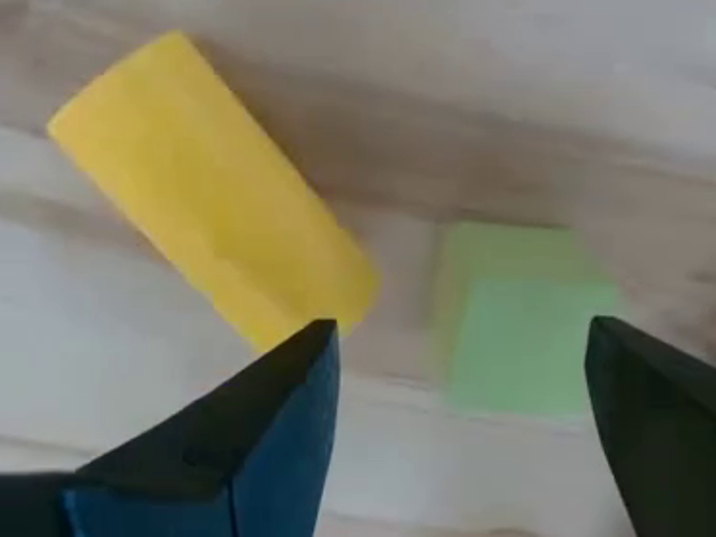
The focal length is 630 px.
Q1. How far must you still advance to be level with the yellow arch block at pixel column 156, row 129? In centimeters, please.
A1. 0.7 cm along the approach axis.

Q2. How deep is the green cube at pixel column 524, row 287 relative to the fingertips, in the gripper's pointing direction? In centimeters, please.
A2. 1.0 cm forward.

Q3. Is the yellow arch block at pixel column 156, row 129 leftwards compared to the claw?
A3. Yes.

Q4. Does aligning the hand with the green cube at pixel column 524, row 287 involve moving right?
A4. Yes.

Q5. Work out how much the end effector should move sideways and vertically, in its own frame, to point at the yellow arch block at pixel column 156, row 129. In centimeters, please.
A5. Move the gripper 5.2 cm left and 3.7 cm up.

